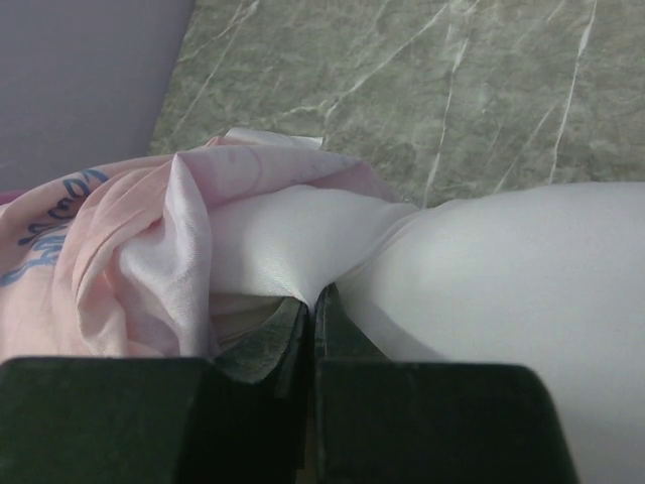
**Question:** The surface at (x=483, y=301) — depth? No need to be exact. Answer in a sentence.
**Answer:** The surface at (x=483, y=301) appears at a camera distance of 0.14 m.

**Question:** please estimate depth for the surface at (x=269, y=162)
No need to be exact. Answer in a sentence.
**Answer:** The surface at (x=269, y=162) lies at roughly 0.16 m from the camera.

**Question:** From the camera's point of view, is the surface at (x=360, y=369) or the surface at (x=92, y=56) farther away? Answer in a sentence.
**Answer:** Looking at the surface at (x=92, y=56) and the surface at (x=360, y=369), the one further back is the surface at (x=92, y=56).

**Question:** Relative to the camera, is the surface at (x=319, y=129) nearer than the surface at (x=480, y=87)? Answer yes or no.
**Answer:** No.

**Question:** does the camera sit more than 1.2 m from the surface at (x=51, y=104)
Answer yes or no.
**Answer:** No.

